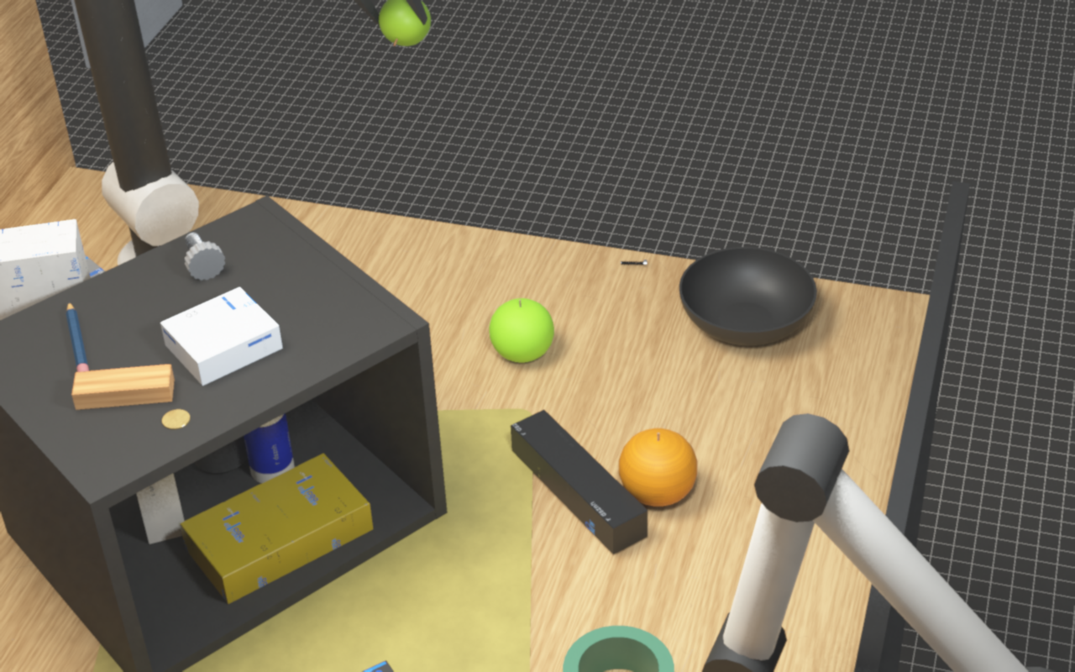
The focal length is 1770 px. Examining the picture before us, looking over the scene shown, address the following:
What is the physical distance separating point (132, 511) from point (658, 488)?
1.833 feet

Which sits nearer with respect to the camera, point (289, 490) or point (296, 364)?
point (296, 364)

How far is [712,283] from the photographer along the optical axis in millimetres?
2150

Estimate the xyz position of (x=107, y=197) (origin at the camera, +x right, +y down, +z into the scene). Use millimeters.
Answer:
(-522, -168, 2155)

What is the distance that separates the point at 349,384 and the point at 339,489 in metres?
0.124

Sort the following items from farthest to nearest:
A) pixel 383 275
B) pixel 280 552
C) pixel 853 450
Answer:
1. pixel 383 275
2. pixel 853 450
3. pixel 280 552

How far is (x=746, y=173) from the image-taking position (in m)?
3.753

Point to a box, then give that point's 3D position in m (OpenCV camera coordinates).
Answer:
(276,527), at (-0.266, 0.195, 1.807)

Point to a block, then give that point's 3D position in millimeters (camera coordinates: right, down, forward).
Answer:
[123,386], at (-382, 47, 1635)

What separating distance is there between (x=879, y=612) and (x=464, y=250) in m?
0.869

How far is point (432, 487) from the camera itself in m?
1.854

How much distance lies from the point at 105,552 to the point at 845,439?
0.669 m

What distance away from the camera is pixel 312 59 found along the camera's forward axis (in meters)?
4.172

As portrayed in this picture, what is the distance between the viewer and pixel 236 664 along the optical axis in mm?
1742

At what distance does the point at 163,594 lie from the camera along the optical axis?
1.796m

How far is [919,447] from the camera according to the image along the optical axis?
5.630 ft

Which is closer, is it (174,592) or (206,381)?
(206,381)

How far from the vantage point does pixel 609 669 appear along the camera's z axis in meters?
1.723

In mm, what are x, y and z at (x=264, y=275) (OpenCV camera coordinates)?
(-275, -61, 1790)
